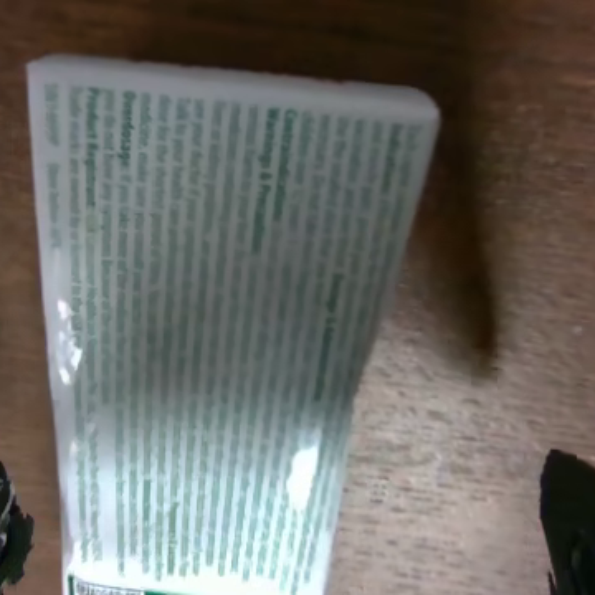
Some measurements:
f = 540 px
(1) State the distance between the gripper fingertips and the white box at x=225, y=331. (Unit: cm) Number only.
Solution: 3.7
